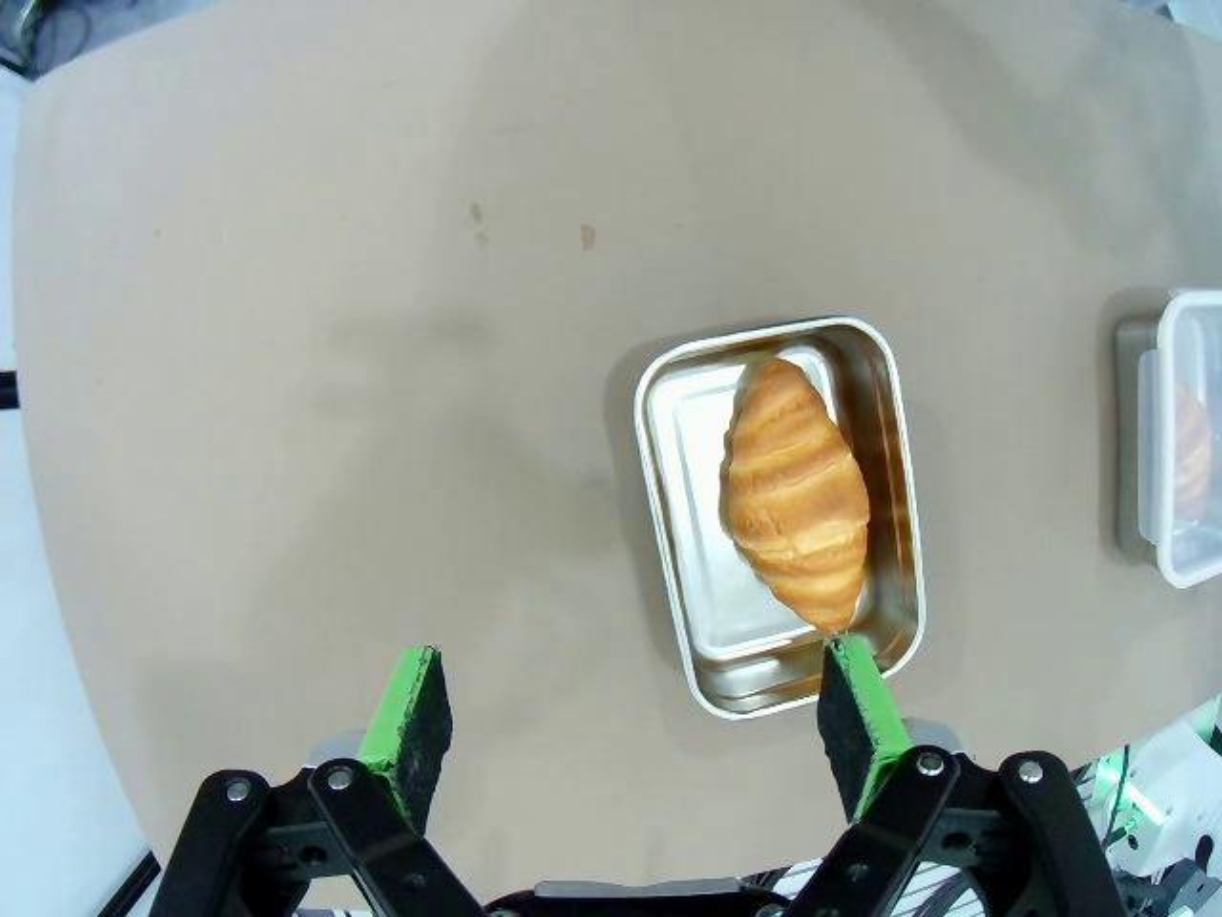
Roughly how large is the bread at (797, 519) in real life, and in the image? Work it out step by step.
Actual size ~ 12.4 cm
Edge pixels: (797, 367), (797, 612)
Apparent size = 612 - 367 = 245 px
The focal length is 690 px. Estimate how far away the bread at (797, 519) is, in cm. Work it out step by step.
Distance from the camera = focal length * actual size / apparent size = 690 * 12.4 / 245 = 34.9 cm
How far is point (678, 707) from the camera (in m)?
0.379
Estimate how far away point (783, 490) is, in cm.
32.2
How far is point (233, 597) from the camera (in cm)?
35.3
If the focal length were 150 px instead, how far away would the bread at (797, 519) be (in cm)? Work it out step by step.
Distance from the camera = focal length * actual size / apparent size = 150 * 12.4 / 245 = 7.6 cm
